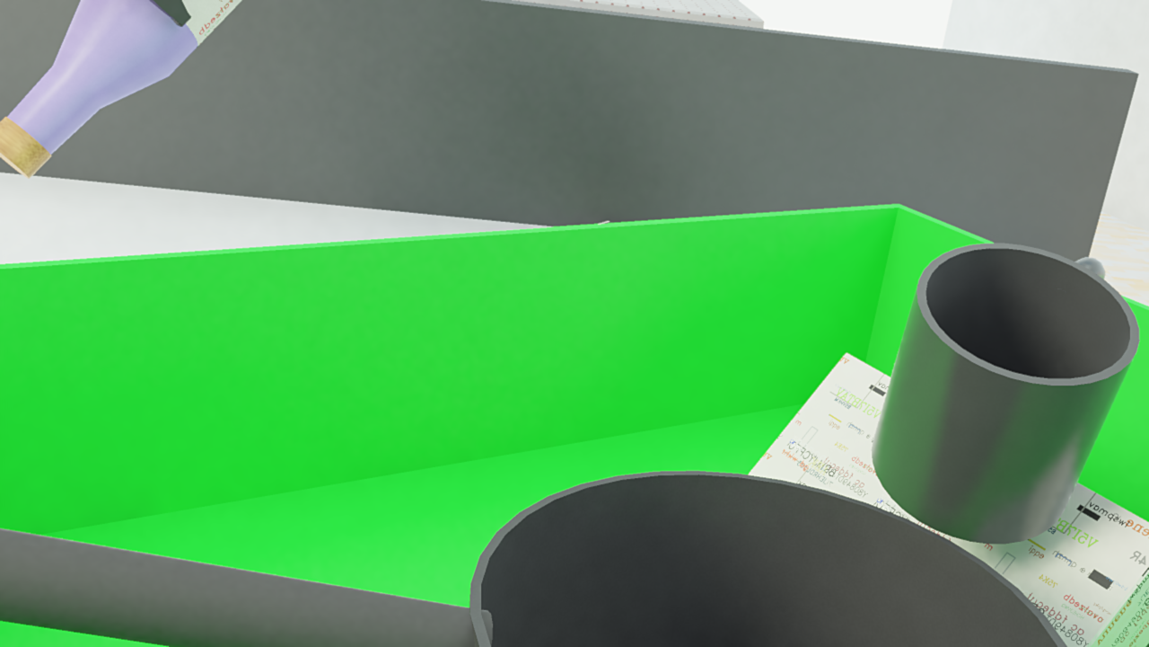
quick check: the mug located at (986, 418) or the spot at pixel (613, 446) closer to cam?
mug located at (986, 418)
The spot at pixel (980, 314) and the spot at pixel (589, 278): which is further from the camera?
spot at pixel (589, 278)
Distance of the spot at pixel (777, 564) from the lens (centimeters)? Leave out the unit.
44
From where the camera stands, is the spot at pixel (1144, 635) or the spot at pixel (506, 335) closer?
spot at pixel (1144, 635)
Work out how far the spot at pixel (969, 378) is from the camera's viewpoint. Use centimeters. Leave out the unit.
41
